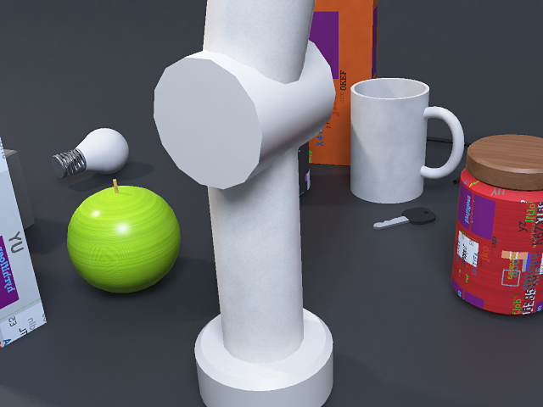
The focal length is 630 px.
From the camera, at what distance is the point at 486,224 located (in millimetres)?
405

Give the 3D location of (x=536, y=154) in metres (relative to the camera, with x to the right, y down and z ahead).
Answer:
(0.168, -0.031, 0.402)

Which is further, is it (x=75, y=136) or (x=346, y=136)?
(x=75, y=136)

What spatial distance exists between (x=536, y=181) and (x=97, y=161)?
44.3 cm

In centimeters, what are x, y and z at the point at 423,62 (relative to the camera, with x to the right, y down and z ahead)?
(25.5, -23.7, 106.5)

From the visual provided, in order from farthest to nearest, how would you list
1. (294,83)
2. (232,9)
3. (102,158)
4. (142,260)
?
(102,158), (142,260), (294,83), (232,9)

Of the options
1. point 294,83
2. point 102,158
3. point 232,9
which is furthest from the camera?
point 102,158

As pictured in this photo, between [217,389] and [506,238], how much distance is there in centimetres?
20.2

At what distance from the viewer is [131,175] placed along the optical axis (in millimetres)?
686

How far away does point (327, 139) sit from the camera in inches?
26.50

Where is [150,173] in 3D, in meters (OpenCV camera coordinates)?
(-0.131, -0.033, 0.690)

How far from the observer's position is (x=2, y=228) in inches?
15.99

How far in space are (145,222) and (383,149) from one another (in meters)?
0.24

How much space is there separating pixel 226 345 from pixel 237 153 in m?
0.13

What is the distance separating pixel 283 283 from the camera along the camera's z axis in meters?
0.33

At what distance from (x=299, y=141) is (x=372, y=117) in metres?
0.27

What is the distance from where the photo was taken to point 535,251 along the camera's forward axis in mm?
403

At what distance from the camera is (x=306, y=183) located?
61.2 cm

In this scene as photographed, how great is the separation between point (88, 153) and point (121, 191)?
216 millimetres

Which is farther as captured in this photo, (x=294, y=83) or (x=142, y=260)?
(x=142, y=260)

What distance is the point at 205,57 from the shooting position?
0.27m

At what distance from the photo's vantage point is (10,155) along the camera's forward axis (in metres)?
0.55

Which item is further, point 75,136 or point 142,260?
point 75,136
